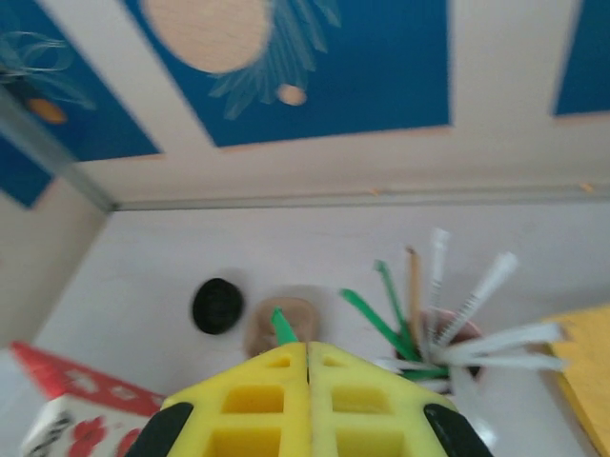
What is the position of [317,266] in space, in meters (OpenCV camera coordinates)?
(0.025, 0.063, 0.635)

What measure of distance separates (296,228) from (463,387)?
1.355 feet

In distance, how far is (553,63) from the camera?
1.466 ft

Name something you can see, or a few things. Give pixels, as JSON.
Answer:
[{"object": "green straw", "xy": [281, 327]}]

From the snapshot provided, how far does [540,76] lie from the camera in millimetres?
462

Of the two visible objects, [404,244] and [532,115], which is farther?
[404,244]

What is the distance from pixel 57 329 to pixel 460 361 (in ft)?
2.445

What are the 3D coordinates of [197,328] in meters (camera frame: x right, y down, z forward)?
(-0.179, 0.171, 0.635)

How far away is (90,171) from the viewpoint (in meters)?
0.869

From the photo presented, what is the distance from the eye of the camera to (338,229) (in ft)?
2.185

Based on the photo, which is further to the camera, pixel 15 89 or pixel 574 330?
pixel 15 89

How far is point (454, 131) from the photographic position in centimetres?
55.6

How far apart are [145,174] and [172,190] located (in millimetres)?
66

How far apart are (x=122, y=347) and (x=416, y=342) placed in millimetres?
519

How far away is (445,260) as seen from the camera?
56.9 centimetres

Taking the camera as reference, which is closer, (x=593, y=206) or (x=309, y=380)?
(x=309, y=380)

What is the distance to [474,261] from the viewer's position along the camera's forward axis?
554mm

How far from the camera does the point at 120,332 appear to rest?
685mm
